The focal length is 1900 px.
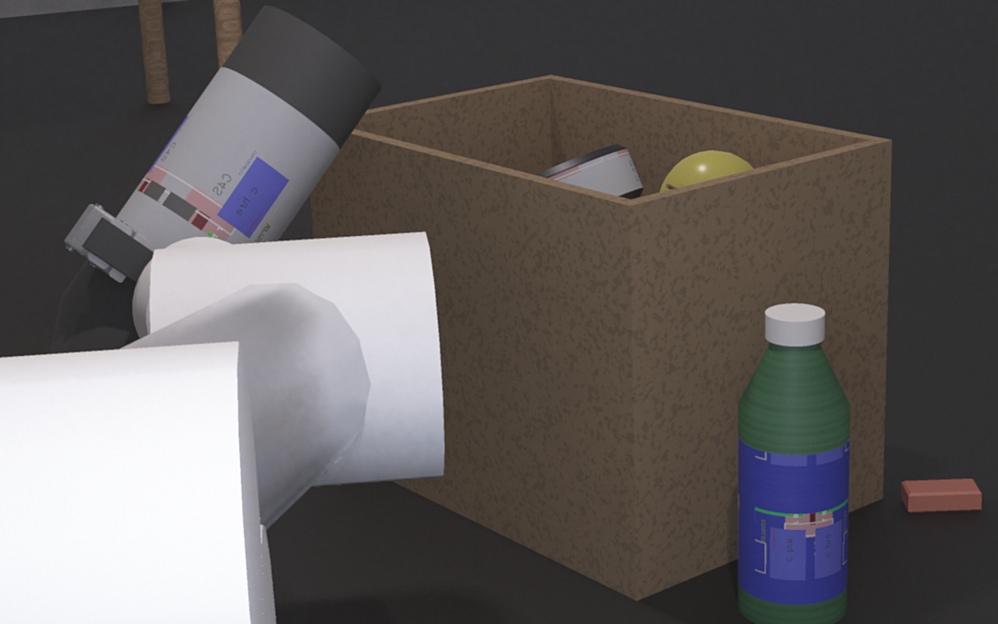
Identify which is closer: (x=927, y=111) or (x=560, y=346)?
(x=560, y=346)

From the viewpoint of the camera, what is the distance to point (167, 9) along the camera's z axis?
3.15 m

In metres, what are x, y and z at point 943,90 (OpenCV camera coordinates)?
(0.534, -0.265, 2.279)

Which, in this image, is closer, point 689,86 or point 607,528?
point 607,528

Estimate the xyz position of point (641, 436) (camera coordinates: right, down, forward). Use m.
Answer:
(0.075, 0.065, 0.999)

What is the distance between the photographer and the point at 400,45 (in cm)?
273.0

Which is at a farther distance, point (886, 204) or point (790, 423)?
point (886, 204)

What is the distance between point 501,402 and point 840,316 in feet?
0.65

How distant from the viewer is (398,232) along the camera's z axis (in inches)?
44.42

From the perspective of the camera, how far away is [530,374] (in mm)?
1055

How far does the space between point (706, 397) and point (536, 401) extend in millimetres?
97

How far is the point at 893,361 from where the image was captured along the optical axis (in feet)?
4.50

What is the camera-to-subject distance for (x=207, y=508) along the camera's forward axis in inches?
19.51

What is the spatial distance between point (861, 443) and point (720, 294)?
165mm

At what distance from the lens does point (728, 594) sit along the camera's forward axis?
1.03 metres

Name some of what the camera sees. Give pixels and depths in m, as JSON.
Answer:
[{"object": "block", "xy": [941, 495], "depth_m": 1.115}]

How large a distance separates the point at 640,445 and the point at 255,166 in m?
0.25

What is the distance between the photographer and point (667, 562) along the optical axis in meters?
1.03
